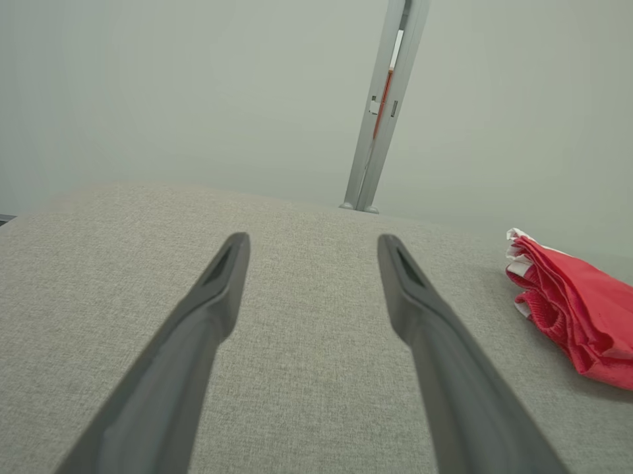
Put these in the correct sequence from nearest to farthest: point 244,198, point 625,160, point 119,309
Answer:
point 119,309, point 244,198, point 625,160

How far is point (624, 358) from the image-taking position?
0.782ft

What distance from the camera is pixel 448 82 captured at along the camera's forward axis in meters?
0.680

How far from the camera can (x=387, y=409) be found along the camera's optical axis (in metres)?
0.216

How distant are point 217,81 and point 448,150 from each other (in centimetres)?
54.1

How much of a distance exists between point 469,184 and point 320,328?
2.247 feet

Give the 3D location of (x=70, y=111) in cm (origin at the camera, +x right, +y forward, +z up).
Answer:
(-54.8, 67.3, 28.1)

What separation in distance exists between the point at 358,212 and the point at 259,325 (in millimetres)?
263

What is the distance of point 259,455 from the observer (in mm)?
181

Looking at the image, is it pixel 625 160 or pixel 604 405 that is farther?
pixel 625 160

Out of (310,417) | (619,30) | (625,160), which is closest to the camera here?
(310,417)

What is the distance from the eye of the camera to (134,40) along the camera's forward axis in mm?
613

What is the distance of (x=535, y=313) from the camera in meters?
0.295

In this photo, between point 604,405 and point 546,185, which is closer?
point 604,405

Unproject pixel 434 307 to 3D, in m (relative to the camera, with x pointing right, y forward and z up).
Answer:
(0.028, 0.077, -0.016)

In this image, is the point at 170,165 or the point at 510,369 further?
the point at 170,165

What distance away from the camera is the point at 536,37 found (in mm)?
641

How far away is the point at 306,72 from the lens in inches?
25.97

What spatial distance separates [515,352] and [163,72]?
0.756m

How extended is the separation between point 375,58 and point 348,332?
59.9cm

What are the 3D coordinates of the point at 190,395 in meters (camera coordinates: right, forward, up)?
(-0.025, 0.064, -0.032)

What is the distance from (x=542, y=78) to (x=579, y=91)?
97 mm

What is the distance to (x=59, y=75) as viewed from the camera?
63.5 centimetres
